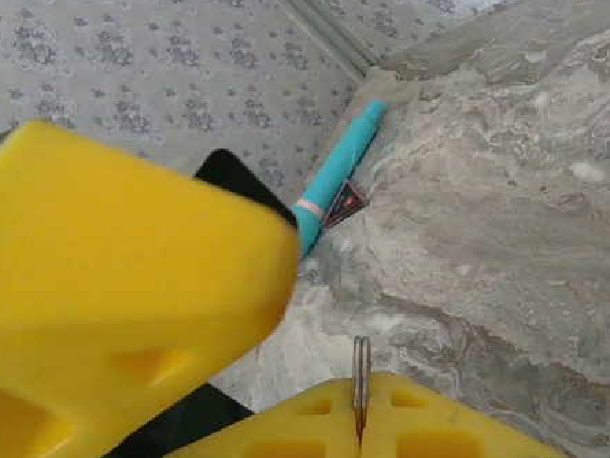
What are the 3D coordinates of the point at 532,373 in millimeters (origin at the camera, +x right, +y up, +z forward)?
(133, -85, 305)

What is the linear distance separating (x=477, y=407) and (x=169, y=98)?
53.6cm

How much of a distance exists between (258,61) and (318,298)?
384mm

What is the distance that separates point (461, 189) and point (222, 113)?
0.385 meters

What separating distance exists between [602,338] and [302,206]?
0.361m

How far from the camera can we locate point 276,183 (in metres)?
0.760

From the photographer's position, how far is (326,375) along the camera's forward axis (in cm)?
45.4

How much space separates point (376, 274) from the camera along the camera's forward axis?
0.479 meters

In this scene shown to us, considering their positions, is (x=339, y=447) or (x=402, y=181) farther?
(x=402, y=181)

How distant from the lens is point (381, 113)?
0.643 meters

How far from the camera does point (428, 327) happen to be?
0.392 m

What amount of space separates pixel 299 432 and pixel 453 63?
0.587 metres

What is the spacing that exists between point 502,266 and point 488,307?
32 millimetres

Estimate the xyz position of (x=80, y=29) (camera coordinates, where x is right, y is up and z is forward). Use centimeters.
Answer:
(-26.2, 23.4, 63.8)

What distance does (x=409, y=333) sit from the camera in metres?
0.404

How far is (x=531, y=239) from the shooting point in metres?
0.361

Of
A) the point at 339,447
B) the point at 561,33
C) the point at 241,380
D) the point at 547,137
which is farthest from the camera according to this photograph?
the point at 241,380

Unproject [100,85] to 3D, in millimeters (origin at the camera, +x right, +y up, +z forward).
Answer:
(-241, 170, 649)

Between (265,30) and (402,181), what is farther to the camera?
(265,30)

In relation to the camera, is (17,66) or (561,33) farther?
(17,66)

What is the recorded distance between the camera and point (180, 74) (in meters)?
0.696

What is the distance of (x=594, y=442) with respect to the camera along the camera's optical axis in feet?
0.847

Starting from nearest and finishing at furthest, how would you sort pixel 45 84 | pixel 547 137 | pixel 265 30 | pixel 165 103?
pixel 547 137 → pixel 45 84 → pixel 165 103 → pixel 265 30
